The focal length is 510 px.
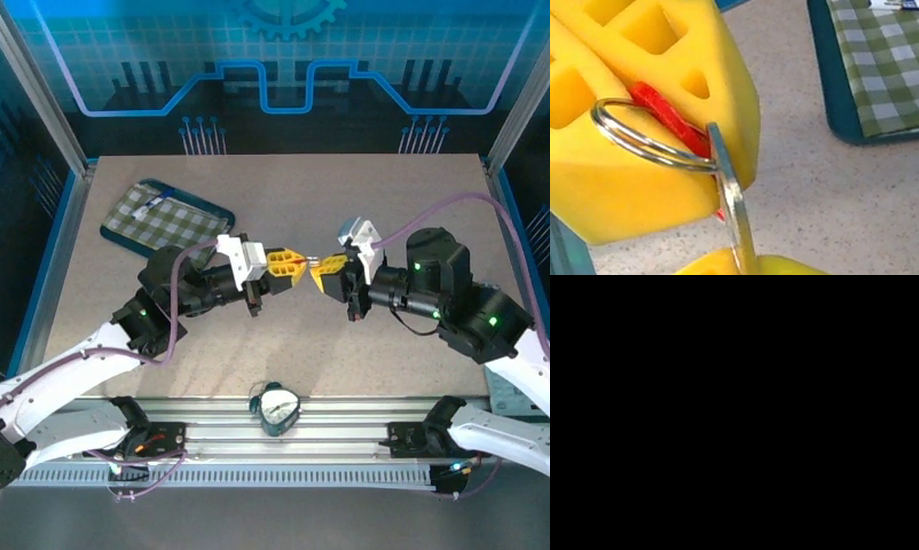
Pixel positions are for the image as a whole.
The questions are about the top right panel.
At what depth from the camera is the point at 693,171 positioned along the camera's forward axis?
86 millimetres

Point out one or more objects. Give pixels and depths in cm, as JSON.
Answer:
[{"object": "key", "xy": [740, 230], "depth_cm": 8.3}]

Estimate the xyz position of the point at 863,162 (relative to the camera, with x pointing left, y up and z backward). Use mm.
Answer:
(-138, -26, -547)

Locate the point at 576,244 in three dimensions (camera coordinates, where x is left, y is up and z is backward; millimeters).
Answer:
(165, -111, -553)

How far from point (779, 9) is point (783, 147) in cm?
26.8

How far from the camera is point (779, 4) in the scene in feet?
2.506

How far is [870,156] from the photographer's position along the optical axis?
1.806 feet

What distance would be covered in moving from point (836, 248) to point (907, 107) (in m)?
0.188

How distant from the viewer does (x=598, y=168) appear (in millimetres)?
87

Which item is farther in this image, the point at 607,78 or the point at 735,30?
the point at 735,30

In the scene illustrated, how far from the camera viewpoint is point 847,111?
1.909ft

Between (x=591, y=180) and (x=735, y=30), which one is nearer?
(x=591, y=180)

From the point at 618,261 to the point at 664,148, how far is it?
0.469 meters

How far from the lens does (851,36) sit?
66.7 cm

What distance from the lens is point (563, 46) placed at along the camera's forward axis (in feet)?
0.320

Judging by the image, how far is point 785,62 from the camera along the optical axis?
0.675 metres

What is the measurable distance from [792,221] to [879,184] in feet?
0.317

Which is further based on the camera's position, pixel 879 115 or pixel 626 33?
pixel 879 115
